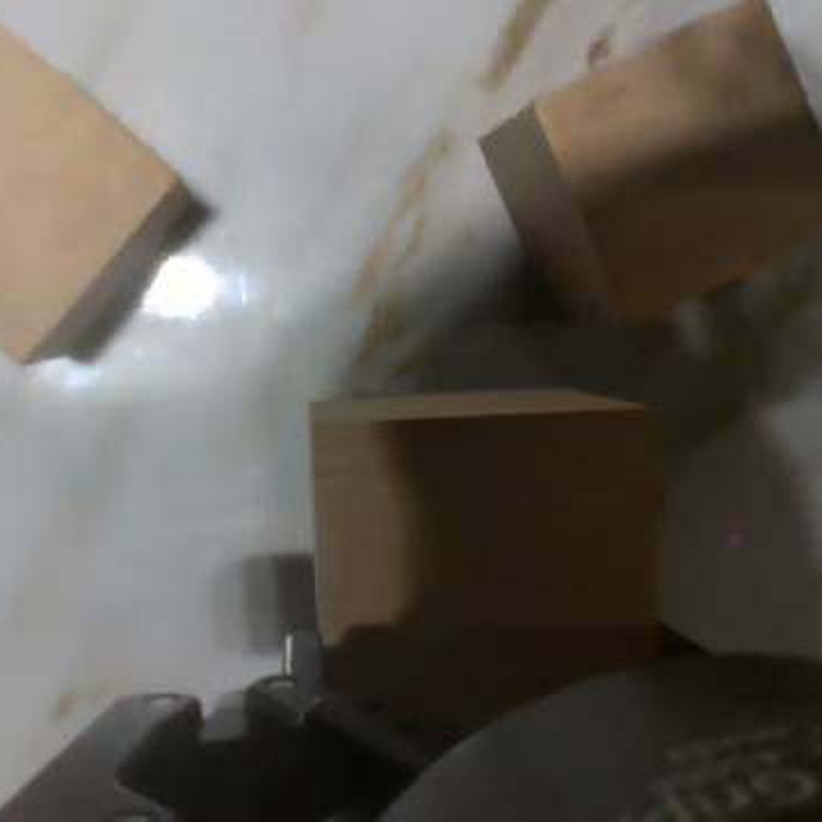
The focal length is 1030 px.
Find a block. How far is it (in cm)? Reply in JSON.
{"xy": [667, 174], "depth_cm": 24.7}
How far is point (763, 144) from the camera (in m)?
0.246
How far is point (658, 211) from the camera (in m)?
0.248
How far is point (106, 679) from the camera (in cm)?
31.6
